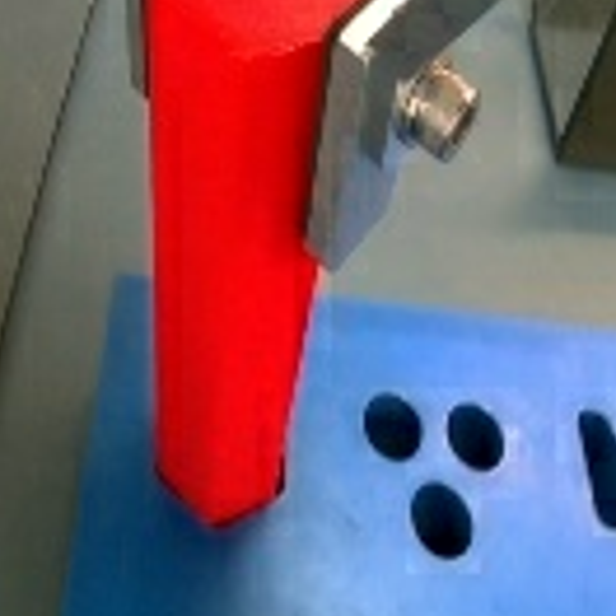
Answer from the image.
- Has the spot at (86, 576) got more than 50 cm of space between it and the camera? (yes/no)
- No.
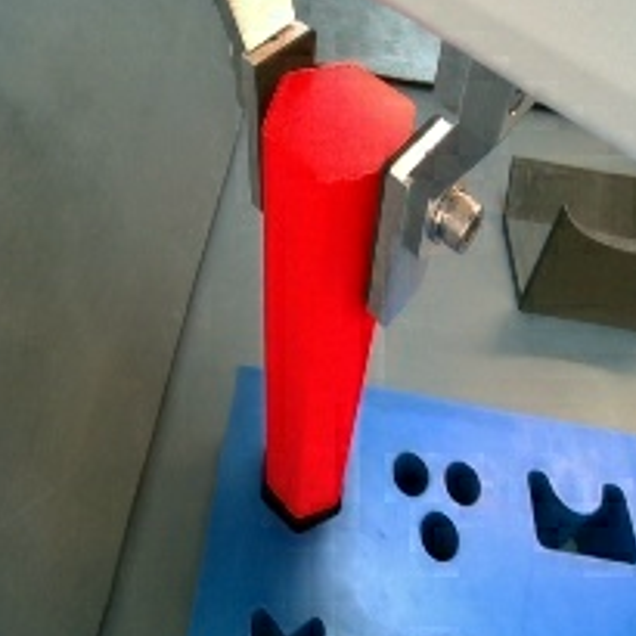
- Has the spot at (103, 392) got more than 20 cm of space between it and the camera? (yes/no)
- Yes.
